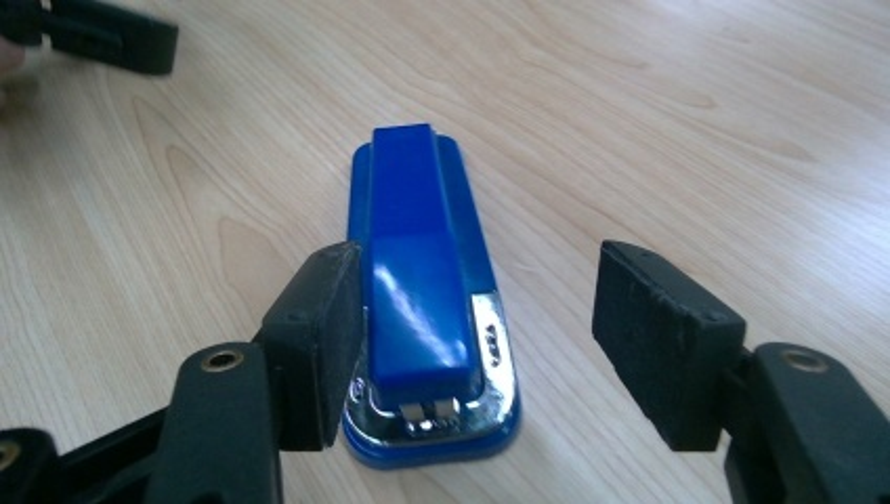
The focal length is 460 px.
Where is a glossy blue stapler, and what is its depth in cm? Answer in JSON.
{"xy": [431, 412], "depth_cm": 12.2}
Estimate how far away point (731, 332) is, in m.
0.068
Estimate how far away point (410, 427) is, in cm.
13.4
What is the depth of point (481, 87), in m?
0.241
